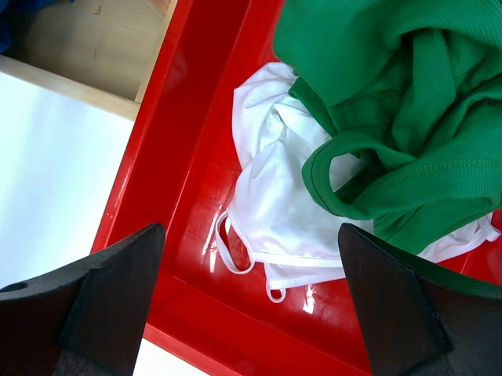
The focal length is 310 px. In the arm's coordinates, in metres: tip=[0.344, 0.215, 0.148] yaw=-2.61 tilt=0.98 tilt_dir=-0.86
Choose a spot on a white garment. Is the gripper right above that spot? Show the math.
White garment: at (288, 234)
Going straight down, the gripper lands at: (283, 226)
Gap right in the image ≈ 0.003 m
Gap up in the image ≈ -0.006 m
Image right, in the arm's axes = (cos(yaw), sin(yaw)) = (cos(-2.61), sin(-2.61)) = (-0.862, -0.507)
Image up, in the arm's axes = (-sin(yaw), cos(yaw)) = (0.507, -0.862)
Move = gap right · image right + gap up · image up = 0.003 · (-0.862, -0.507) + (-0.006) · (0.507, -0.862) = (-0.006, 0.004) m
Goal = tip + move = (0.344, 0.215) + (-0.006, 0.004) = (0.338, 0.219) m
Distance to move = √((-0.006)² + 0.004²) = 0.007 m
Lined up (within 0.02 m)? 0.007 < 0.02, so yes
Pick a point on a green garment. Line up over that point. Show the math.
Green garment: at (400, 81)
Going straight down, the gripper lands at: (283, 226)
Gap right in the image ≈ 0.088 m
Gap up in the image ≈ 0.102 m
Image right, in the arm's axes = (cos(yaw), sin(yaw)) = (cos(-2.61), sin(-2.61)) = (-0.862, -0.507)
Image up, in the arm's axes = (-sin(yaw), cos(yaw)) = (0.507, -0.862)
Move = gap right · image right + gap up · image up = 0.088 · (-0.862, -0.507) + 0.102 · (0.507, -0.862) = (-0.024, -0.133) m
Goal = tip + move = (0.344, 0.215) + (-0.024, -0.133) = (0.320, 0.082) m
Distance to move = √((-0.024)² + (-0.133)²) = 0.135 m
Lined up already (within 0.02 m)? 0.135 ≥ 0.02, so no
